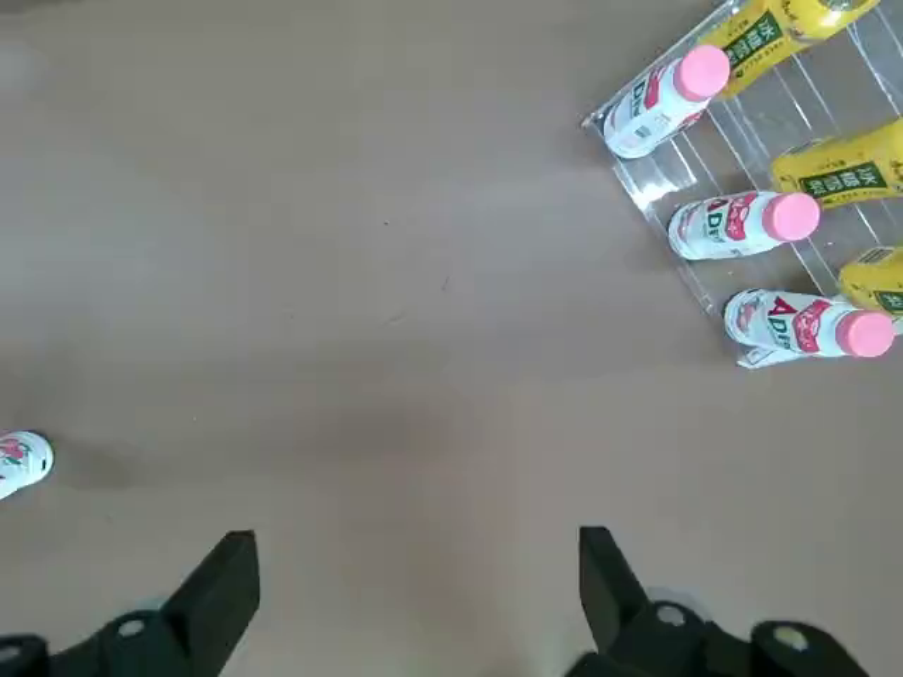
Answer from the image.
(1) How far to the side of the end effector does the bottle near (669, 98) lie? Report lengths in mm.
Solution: right: 189 millimetres
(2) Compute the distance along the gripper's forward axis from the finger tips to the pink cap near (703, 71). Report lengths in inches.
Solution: about 11.9 inches
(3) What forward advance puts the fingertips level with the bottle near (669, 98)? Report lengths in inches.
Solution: about 13.0 inches
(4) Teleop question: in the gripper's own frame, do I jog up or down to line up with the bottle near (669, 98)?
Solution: up
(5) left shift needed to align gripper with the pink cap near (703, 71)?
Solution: no
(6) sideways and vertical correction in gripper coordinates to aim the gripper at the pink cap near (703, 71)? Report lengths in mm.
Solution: right: 205 millimetres / up: 235 millimetres
